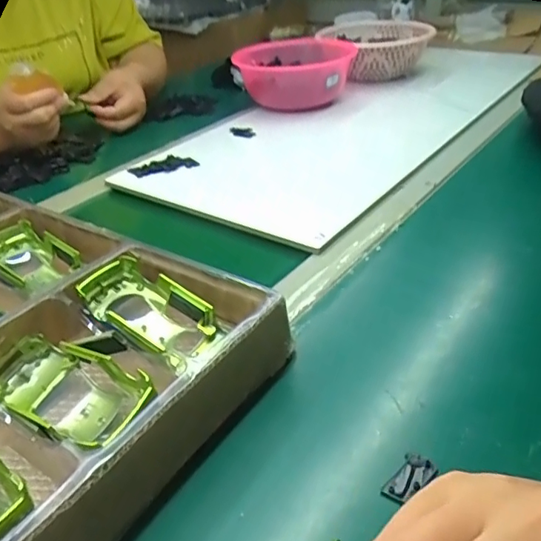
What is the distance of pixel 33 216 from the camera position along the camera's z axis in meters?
0.507

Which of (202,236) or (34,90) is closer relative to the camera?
(202,236)

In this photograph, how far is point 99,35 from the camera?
90.9 centimetres

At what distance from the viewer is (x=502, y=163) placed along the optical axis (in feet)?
1.985

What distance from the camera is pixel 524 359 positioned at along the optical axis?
25.17 inches

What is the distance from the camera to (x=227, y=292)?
0.395 m

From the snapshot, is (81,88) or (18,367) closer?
(18,367)

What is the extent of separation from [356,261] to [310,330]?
0.097 meters

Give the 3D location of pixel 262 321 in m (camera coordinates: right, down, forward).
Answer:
(-0.005, 0.033, 0.346)

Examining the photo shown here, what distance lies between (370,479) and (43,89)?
1.951ft

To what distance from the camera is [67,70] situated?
0.876 metres

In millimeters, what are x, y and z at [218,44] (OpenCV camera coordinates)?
(-136, -595, 1401)

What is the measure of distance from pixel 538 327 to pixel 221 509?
46.8 cm

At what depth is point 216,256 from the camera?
561mm

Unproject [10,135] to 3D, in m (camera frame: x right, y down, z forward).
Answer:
(-0.335, -0.173, 0.684)

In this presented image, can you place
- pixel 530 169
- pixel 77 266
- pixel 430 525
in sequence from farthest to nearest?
1. pixel 530 169
2. pixel 77 266
3. pixel 430 525

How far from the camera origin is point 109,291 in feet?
1.364

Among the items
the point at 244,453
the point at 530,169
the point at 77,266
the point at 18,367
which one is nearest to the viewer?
the point at 244,453

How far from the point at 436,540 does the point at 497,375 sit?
0.568 metres

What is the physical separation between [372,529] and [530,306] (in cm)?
42.1

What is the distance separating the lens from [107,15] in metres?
0.905

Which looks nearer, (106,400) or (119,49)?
(106,400)

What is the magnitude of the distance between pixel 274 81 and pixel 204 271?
44.7 centimetres
